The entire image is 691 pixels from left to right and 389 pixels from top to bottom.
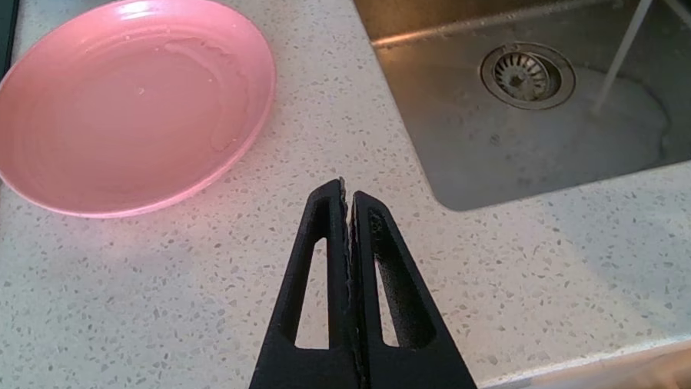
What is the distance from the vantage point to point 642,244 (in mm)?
302

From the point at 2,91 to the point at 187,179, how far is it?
15.1 cm

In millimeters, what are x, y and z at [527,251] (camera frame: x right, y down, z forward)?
(104, 33, 299)

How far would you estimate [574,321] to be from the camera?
0.908ft

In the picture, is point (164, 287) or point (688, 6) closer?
point (164, 287)

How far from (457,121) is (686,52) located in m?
0.311

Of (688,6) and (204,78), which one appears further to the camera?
(688,6)

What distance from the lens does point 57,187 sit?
0.302 metres

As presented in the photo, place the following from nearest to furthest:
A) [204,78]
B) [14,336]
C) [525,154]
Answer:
[14,336] → [204,78] → [525,154]

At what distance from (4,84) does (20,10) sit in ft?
0.418

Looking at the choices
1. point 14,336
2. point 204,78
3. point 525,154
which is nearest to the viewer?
point 14,336

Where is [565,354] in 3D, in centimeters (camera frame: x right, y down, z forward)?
(11.3, 8.4, 26.6)

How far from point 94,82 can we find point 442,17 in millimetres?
473

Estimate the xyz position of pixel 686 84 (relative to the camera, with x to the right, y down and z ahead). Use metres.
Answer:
(0.409, -0.131, 0.652)

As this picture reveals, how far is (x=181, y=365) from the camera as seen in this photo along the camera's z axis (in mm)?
260

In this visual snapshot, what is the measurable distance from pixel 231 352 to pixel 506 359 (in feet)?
0.479

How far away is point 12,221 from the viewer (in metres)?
0.308

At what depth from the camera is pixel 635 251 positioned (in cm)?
30.0

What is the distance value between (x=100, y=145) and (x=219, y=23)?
0.420 feet

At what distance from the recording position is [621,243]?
0.303 metres

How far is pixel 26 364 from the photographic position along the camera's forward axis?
0.847 ft

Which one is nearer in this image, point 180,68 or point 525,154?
point 180,68

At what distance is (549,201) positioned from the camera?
317 mm
